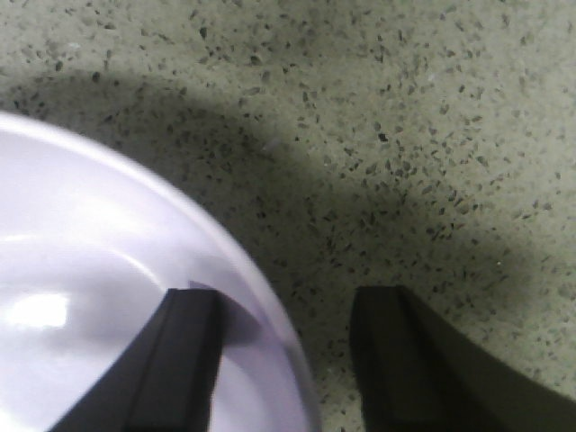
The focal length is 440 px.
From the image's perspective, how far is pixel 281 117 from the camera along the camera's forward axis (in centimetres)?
13.8

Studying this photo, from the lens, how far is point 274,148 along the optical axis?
0.14 metres

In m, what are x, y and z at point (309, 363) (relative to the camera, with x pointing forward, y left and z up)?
(0.144, -0.007, -0.052)

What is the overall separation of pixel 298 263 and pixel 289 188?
2.4 cm

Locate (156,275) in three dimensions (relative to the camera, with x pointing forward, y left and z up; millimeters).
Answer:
(128, 38, -21)

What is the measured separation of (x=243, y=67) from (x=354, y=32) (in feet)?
0.12

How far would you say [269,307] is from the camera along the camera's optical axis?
0.10 meters

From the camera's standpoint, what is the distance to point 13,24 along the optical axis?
0.418ft

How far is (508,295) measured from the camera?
15.2 centimetres

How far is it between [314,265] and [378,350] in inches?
2.24

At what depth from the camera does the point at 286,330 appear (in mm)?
102

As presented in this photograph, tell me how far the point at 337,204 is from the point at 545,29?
0.09 metres

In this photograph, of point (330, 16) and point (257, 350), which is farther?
point (330, 16)

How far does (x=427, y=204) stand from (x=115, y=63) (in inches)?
4.16

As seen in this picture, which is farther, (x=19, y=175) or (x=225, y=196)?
(x=225, y=196)

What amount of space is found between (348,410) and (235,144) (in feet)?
0.31

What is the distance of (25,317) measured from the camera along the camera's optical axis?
13.3 centimetres

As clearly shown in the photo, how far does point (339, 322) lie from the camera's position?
14.7cm

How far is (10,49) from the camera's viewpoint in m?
0.13

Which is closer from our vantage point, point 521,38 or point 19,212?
point 19,212

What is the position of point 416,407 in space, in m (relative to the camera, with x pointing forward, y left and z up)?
(0.073, -0.021, -0.033)
